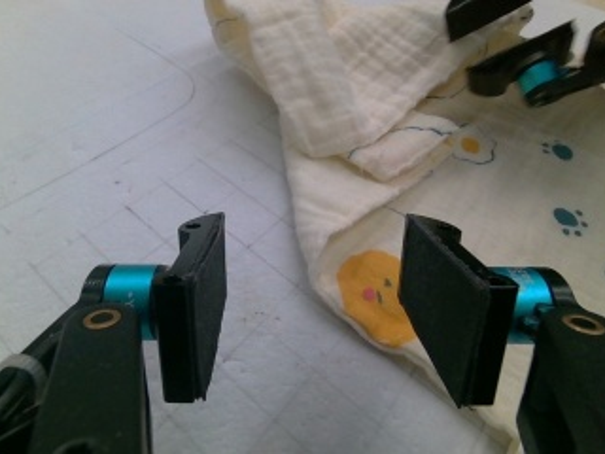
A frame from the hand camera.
range to the surface at (297, 422) = 12.1 cm
range to the surface at (449, 87) = 21.9 cm
range to the surface at (409, 356) = 13.6 cm
range to the surface at (235, 279) = 14.7 cm
range to the surface at (31, 403) = 5.8 cm
range to the surface at (218, 99) = 21.3 cm
the surface at (161, 142) depth estimate = 18.6 cm
